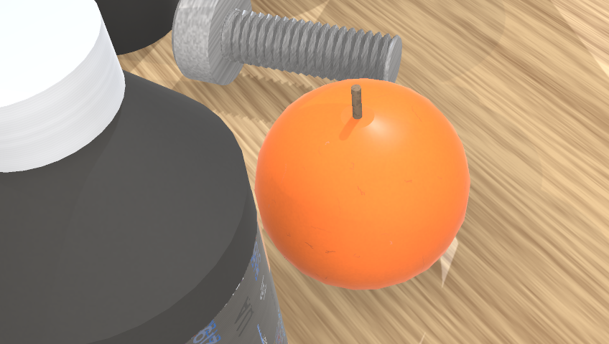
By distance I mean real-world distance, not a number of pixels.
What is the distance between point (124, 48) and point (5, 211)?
0.646ft

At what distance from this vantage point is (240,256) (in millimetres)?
138

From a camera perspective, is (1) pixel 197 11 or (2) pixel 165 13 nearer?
(1) pixel 197 11

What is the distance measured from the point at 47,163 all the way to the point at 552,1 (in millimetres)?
245

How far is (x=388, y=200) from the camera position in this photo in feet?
0.605

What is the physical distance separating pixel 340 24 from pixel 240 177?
0.586 ft

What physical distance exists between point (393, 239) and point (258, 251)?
5.0 centimetres

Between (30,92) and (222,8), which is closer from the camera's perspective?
(30,92)

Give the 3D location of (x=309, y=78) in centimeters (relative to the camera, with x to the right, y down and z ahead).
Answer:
(0.2, -3.6, 28.5)

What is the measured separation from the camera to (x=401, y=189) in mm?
185

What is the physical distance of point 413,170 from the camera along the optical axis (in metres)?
0.186

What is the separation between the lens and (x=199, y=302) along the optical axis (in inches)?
5.08

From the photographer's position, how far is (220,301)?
0.135 m

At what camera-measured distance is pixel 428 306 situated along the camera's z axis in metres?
0.218

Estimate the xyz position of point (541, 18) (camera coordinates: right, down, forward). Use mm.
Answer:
(94, -61, 294)

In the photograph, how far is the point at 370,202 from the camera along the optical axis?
184 millimetres

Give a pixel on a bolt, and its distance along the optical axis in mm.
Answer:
(274, 44), 261 mm
